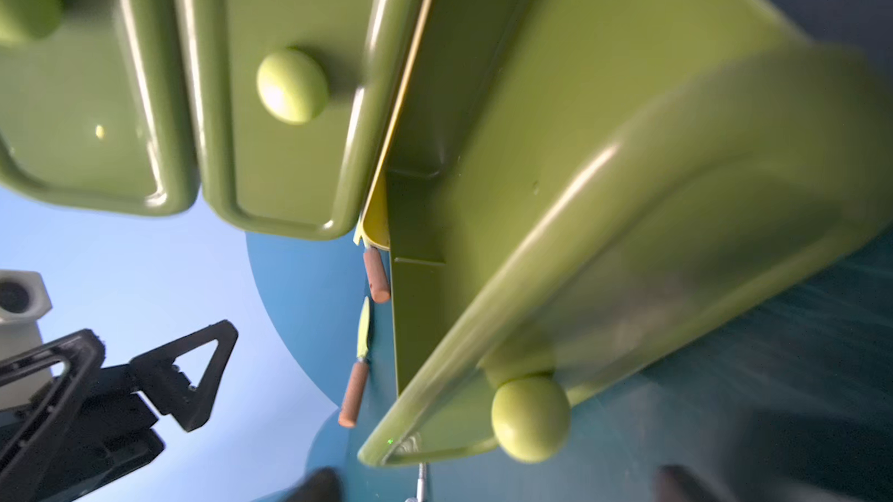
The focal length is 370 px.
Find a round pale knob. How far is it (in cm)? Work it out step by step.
Position in the image: (291, 77)
Opposite edges: (267, 110), (316, 61)
Apparent span = √((316 − 267)² + (110 − 61)²) = 69 px
Physical span ≈ 2.5 cm
Distance = focal length × physical span ÷ apparent span = 370 × 2.5 ÷ 69 = 13.4 cm
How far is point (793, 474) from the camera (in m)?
0.084
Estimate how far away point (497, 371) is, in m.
0.104
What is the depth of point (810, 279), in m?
0.085
